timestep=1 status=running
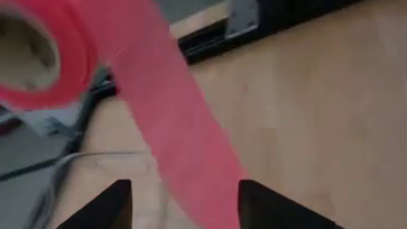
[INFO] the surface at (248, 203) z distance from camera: 4 inches
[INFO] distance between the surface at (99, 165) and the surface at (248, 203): 19 inches
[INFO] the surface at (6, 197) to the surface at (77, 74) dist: 96 inches
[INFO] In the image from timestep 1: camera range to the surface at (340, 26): 20 inches
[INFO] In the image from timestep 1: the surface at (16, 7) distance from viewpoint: 4 inches
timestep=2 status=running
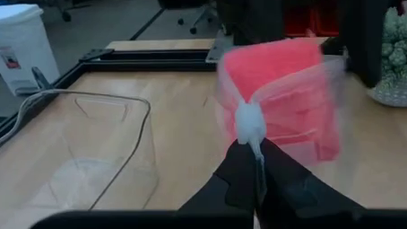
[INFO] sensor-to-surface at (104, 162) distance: 16 inches
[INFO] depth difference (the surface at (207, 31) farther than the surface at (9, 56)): 32 inches
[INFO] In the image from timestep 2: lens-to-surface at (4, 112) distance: 83 inches
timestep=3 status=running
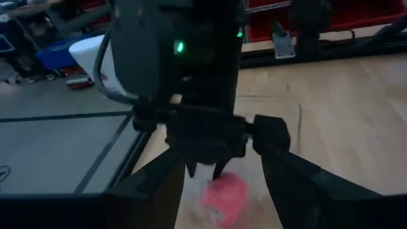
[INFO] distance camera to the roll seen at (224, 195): 11 inches
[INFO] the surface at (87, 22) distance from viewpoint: 125 inches
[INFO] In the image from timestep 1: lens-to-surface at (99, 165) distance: 21 inches
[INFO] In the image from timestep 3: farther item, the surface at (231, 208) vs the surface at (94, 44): The surface at (94, 44)
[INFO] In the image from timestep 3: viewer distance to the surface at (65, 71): 113 inches
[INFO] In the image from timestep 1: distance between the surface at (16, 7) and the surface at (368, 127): 14 inches
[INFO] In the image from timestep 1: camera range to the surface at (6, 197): 85 inches
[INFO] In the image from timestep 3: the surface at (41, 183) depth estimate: 61 inches
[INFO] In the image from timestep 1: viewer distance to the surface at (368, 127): 15 inches
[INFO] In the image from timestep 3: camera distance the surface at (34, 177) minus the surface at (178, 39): 58 inches
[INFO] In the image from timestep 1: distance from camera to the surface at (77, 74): 4 inches
